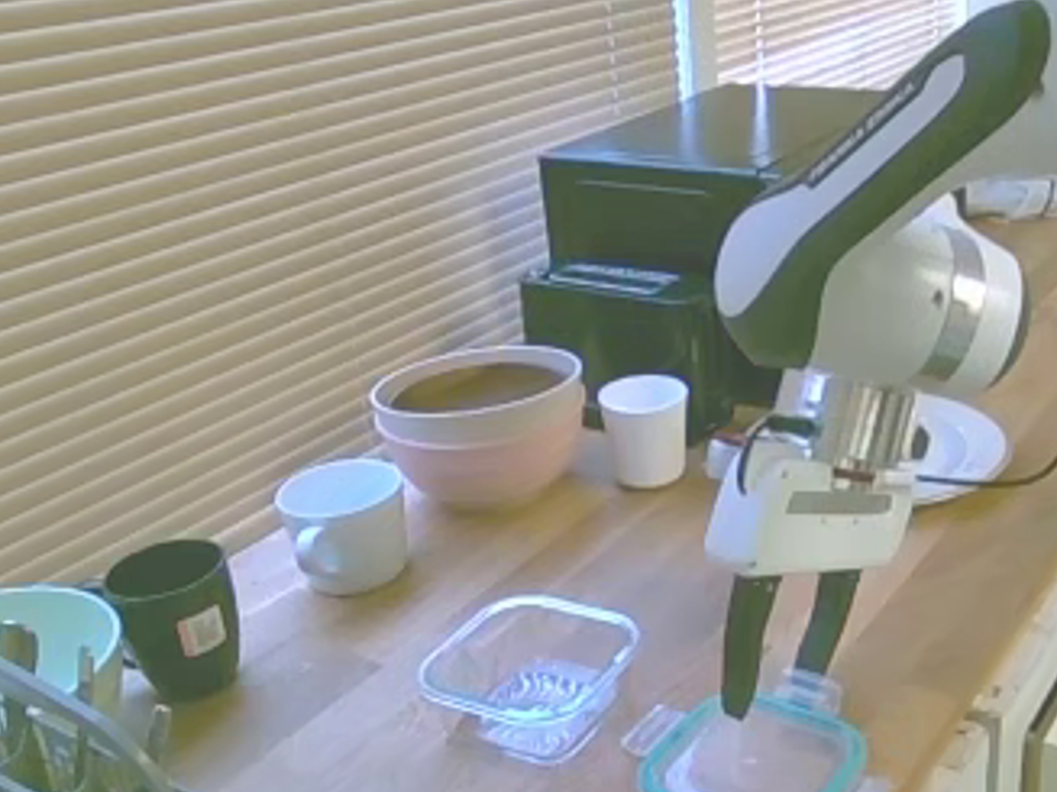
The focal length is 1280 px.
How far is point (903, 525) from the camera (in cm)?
90.4
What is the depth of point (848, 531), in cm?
84.6
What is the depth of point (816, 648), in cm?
88.6
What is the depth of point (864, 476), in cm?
81.7
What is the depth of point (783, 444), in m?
0.78
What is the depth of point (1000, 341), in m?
0.71
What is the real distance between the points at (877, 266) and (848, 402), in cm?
12.9
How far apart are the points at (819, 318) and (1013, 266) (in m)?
0.12
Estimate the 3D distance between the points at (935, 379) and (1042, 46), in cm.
22.1
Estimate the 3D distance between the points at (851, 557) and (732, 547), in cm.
13.1
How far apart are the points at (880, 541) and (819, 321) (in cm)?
25.5
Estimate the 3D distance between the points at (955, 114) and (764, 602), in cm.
34.4
